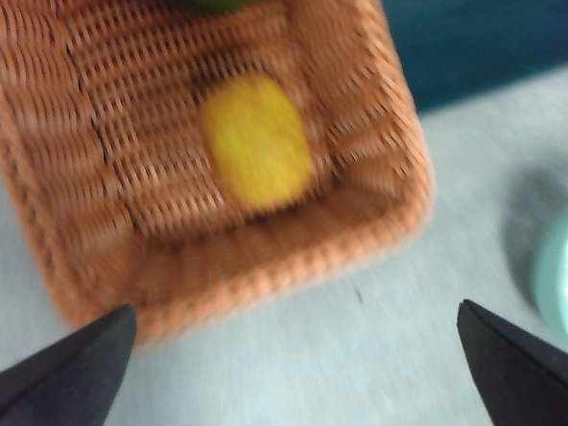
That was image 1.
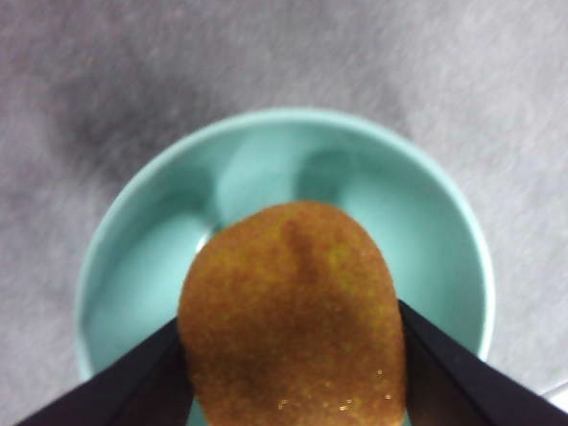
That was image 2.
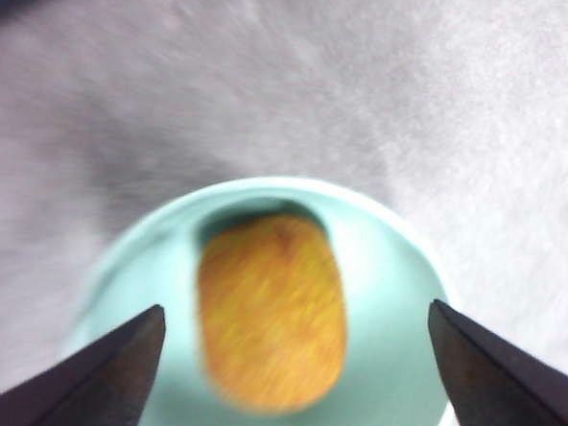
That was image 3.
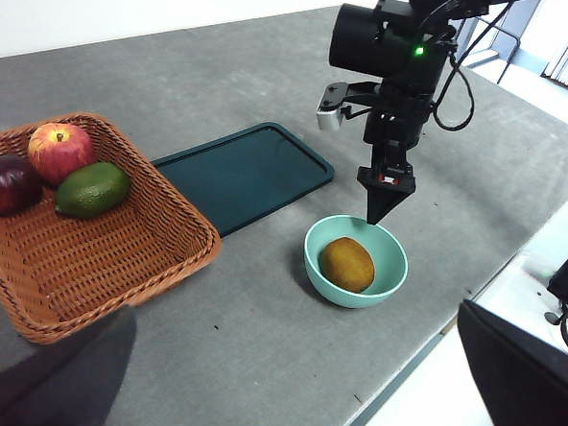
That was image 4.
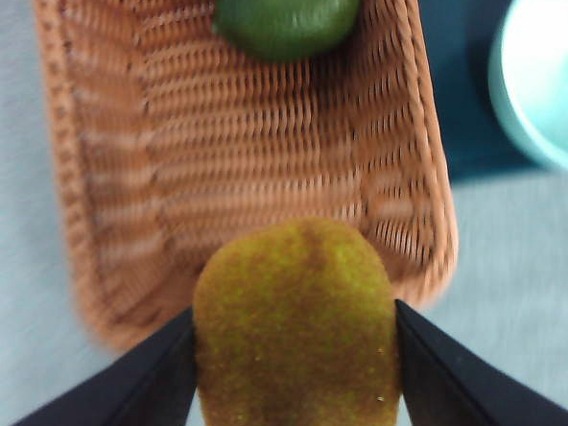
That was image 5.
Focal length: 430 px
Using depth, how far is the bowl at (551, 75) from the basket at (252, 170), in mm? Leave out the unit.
208
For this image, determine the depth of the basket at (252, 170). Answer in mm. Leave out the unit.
278
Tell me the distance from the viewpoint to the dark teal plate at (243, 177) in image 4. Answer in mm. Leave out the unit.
629
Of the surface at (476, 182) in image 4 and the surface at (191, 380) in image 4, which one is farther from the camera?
surface at (476, 182) in image 4
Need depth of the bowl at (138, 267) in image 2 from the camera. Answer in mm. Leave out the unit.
149
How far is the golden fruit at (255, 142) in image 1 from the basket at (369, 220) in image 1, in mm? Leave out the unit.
72
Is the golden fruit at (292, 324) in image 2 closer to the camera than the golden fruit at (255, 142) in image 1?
Yes.
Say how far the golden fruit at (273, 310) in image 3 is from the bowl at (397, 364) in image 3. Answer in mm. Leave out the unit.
82
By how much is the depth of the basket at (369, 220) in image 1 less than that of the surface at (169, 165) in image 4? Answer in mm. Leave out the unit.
390
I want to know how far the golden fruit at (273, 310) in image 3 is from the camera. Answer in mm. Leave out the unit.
143
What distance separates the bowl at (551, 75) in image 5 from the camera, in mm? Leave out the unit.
285
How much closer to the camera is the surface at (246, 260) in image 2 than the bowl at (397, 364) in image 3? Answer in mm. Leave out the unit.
102
